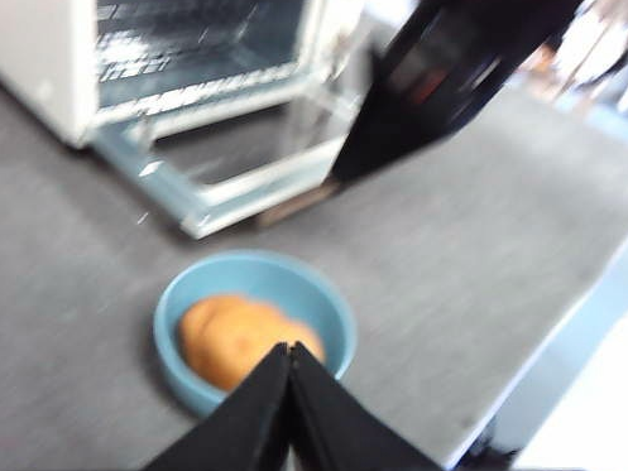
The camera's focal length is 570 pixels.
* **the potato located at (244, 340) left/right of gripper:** Left.
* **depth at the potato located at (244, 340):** 13 inches.
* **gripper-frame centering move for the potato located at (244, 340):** 1 inch to the left, 4 inches down.
